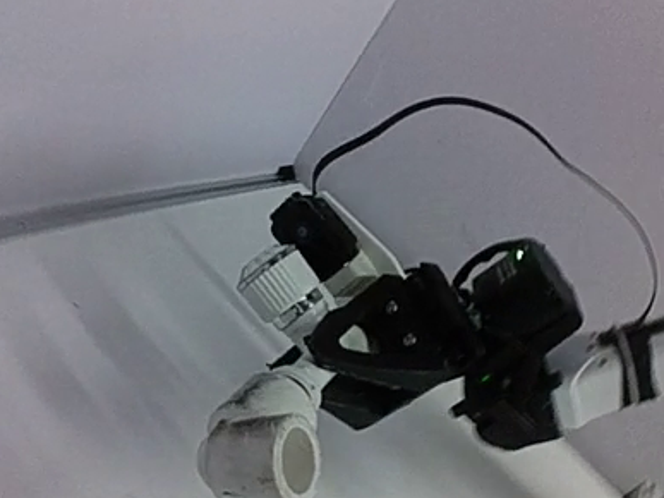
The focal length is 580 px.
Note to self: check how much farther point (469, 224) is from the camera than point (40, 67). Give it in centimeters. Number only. 33.7
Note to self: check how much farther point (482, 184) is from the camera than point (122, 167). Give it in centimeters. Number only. 12.7
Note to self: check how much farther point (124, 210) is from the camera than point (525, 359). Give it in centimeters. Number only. 27.5
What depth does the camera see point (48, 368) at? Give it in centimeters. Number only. 44.8
